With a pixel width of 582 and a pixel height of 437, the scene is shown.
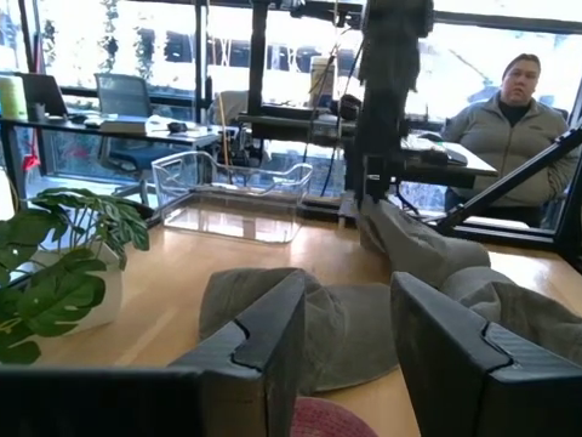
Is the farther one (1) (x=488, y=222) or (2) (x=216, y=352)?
(1) (x=488, y=222)

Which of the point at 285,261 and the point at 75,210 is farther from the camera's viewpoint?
the point at 285,261

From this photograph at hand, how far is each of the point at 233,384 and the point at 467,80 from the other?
11.284 ft

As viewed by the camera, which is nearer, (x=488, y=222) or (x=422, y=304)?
(x=422, y=304)

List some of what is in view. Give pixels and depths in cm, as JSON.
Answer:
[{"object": "table", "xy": [330, 262], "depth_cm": 59.9}]

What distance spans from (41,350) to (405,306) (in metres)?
0.388

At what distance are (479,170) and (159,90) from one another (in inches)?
120.00

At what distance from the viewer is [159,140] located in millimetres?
1981

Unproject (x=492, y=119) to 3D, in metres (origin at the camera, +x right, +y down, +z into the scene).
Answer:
(1.022, -0.500, 1.921)

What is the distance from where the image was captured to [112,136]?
2.037 m

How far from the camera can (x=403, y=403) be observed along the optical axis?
12.91 inches

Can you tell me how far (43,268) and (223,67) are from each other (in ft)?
10.807

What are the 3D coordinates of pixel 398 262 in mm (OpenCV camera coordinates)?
(142, 58, 510)

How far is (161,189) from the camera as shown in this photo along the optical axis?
26.03 inches

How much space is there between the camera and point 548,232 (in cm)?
73.8

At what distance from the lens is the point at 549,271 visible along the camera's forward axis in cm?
63.2

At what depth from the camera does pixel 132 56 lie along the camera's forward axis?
133.40 inches

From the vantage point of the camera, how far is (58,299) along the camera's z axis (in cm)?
33.1
